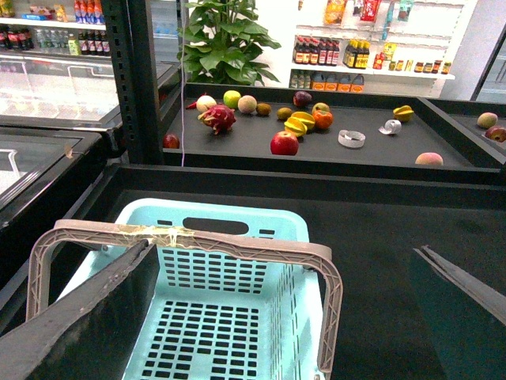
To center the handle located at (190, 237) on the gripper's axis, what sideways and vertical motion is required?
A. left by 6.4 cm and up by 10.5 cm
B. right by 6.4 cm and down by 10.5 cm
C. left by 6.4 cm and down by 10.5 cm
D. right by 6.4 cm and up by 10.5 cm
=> C
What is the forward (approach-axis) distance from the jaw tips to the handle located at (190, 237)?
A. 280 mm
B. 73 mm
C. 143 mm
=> C
